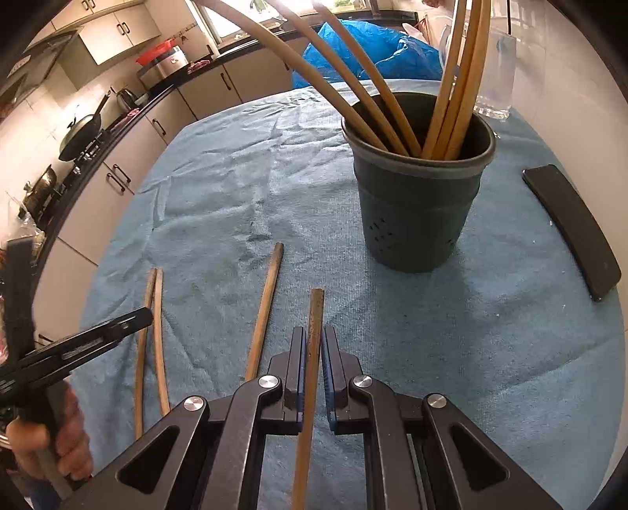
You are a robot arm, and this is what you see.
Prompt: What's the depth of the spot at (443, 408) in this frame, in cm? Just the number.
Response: 5.4

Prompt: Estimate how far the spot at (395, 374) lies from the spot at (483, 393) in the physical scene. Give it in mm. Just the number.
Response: 66

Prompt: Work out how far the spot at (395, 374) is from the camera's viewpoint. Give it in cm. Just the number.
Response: 13.6

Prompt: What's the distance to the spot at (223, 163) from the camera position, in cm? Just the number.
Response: 29.9

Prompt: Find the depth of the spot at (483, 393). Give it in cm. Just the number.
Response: 11.1

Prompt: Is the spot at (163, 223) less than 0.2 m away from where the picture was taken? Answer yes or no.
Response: No

